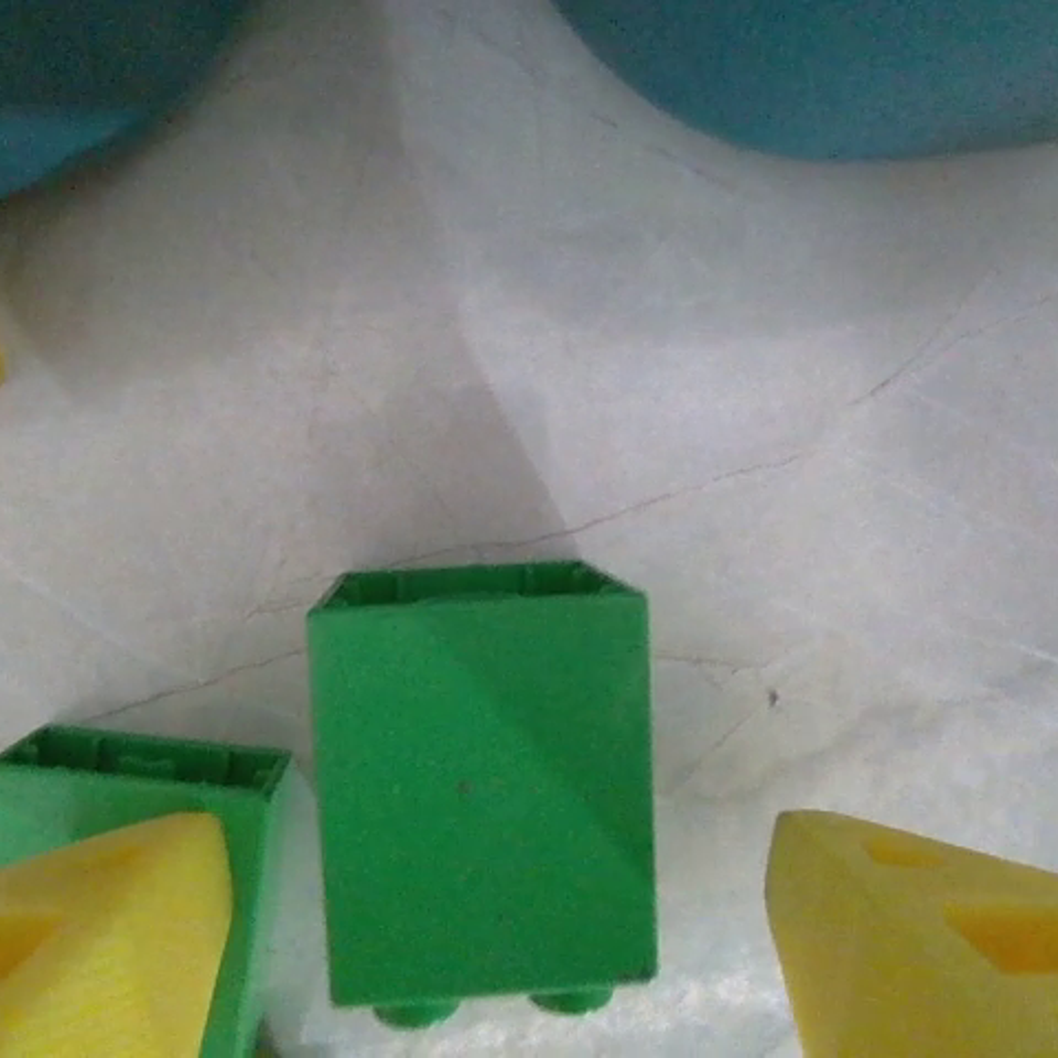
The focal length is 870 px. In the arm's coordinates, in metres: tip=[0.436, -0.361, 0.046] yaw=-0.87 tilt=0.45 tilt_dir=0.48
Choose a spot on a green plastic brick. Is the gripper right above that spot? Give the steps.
Green plastic brick: pixel (481, 772)
Spot straight below the gripper: (497, 859)
Offset right in the image ≈ -0.002 m
Offset up in the image ≈ 0.013 m
Image right, in the arm's axes = (cos(yaw), sin(yaw)) = (cos(-0.87), sin(-0.87)) = (0.645, -0.764)
Image up, in the arm's axes = (-sin(yaw), cos(yaw)) = (0.764, 0.645)
Move = offset right × image right + offset up × image up = -0.002 × (0.645, -0.764) + 0.013 × (0.764, 0.645) = (0.009, 0.010) m
New position = tip + move = (0.436, -0.361) + (0.009, 0.010) = (0.445, -0.351) m
Distance to move = √(0.009² + 0.010²) = 0.013 m
Lined up (within 0.02 m)? 0.013 < 0.02, so yes
